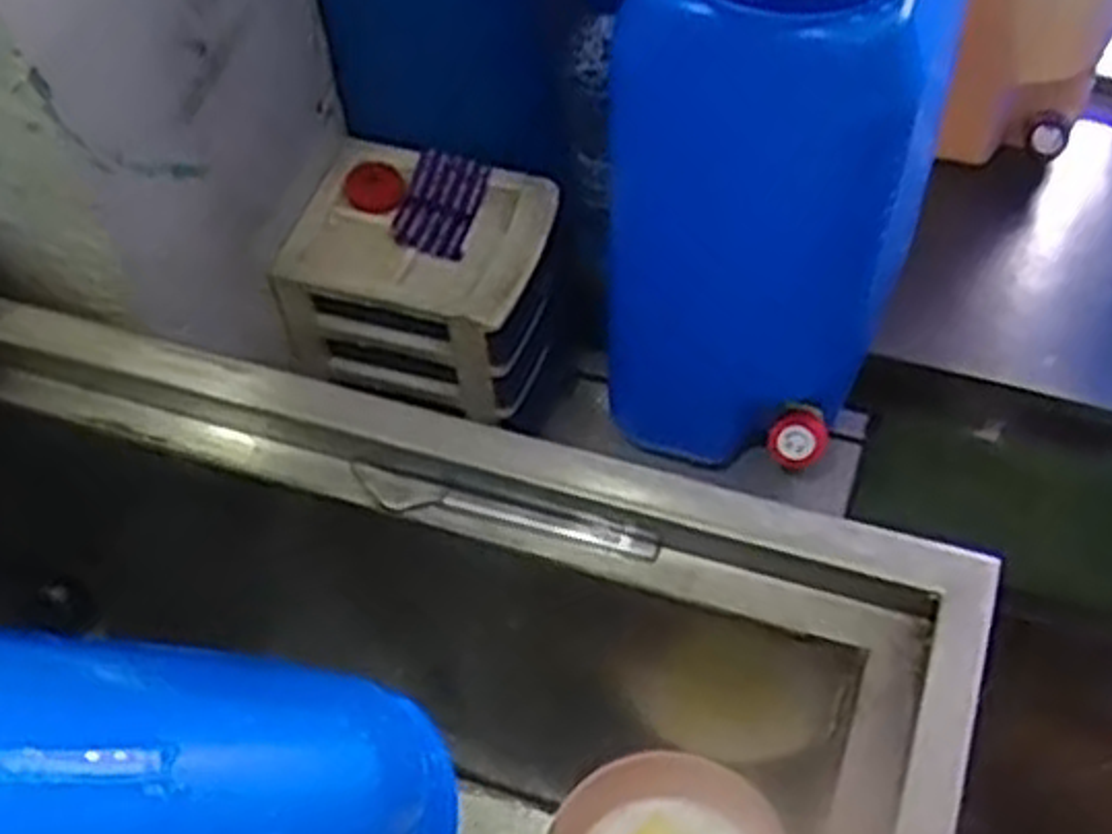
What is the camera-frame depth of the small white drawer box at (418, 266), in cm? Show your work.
Edges: (275, 257), (564, 335)
Real size across the view ≈ 21.4 cm
Apparent size = √((564 − 275)² + (335 − 257)²) = 299 px
Focal length ≈ 1250 px
Depth = focal length × real size ÷ apparent size = 1250 × 21.4 ÷ 299 = 89.5 cm
